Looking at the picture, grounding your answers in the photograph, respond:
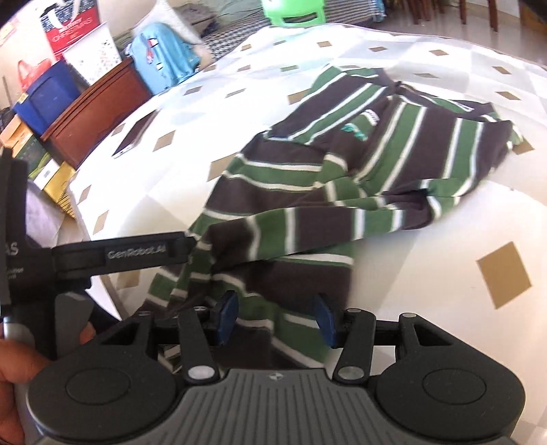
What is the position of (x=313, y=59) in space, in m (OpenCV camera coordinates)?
(0.104, -0.484, 0.563)

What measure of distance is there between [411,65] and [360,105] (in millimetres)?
285

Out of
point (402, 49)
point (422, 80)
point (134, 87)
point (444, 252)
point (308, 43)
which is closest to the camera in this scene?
point (444, 252)

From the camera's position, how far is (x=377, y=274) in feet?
0.597

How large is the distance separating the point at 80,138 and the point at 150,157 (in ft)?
2.388

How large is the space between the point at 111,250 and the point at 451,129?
0.337 m

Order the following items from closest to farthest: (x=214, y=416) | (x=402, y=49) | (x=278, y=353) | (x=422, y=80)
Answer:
(x=214, y=416), (x=278, y=353), (x=422, y=80), (x=402, y=49)

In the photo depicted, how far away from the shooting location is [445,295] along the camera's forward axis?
15.1cm

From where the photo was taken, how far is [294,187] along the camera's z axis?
0.254 m

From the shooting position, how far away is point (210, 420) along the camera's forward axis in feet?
0.135

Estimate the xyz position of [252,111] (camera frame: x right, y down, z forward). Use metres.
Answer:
(-0.039, -0.216, 0.397)

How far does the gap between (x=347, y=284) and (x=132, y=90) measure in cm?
114.6

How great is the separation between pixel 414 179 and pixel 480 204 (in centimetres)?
6.9

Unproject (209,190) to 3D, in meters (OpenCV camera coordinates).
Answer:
(-0.085, -0.062, 0.317)

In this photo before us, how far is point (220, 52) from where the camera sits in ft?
2.515

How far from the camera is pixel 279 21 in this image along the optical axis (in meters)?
0.788

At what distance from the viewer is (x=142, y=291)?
26.3cm

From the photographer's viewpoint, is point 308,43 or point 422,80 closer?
point 422,80

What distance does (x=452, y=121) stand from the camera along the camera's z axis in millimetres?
226

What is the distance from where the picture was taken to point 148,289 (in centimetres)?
26.1

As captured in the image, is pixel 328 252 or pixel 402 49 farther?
pixel 402 49

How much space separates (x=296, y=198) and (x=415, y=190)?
0.111 metres
